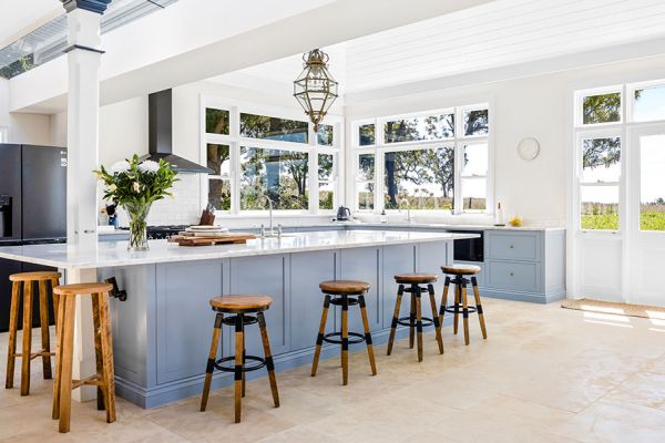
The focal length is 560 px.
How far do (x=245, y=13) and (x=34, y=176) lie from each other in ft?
11.0

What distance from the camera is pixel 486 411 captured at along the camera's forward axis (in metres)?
3.22

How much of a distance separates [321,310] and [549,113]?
4601 mm

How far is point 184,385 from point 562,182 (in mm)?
5550

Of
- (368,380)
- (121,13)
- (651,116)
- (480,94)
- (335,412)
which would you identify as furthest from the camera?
(480,94)

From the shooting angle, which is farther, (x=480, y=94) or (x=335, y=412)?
(x=480, y=94)

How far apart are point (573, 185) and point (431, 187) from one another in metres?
2.21

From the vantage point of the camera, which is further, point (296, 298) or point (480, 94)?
point (480, 94)

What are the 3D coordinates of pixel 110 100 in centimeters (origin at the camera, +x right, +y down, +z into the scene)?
(-243, -133, 614)

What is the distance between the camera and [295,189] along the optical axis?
906 centimetres

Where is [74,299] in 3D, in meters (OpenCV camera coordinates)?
(-1.41, 0.43, 3.07)

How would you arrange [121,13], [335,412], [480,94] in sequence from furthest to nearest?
[480,94]
[121,13]
[335,412]

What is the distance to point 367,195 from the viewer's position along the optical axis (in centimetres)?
961

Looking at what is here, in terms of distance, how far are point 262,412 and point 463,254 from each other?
4904mm

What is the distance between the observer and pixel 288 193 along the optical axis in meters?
8.97

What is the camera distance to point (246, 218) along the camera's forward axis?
8.12m

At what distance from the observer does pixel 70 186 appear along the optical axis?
389 cm

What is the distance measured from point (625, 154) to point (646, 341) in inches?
108

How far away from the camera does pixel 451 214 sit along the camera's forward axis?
27.5 feet

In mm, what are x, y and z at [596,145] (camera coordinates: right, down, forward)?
(3299, -948, 7016)

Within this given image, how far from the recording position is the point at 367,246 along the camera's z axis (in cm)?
458

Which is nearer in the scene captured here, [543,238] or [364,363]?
[364,363]

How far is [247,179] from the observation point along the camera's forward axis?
831cm
